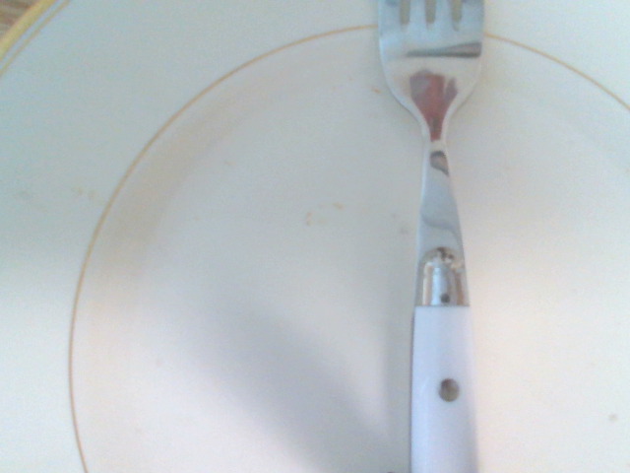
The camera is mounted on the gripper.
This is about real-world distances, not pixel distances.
Could you work out the distance between the spot at pixel x=328, y=263 and the spot at pixel x=549, y=164?
=> 0.061 m
Has the spot at pixel x=337, y=247 got more than 0.07 m of space between it and the camera?
=> yes
How far is it from the spot at pixel x=337, y=247 over to the spot at pixel x=192, y=227?
=> 0.037 m
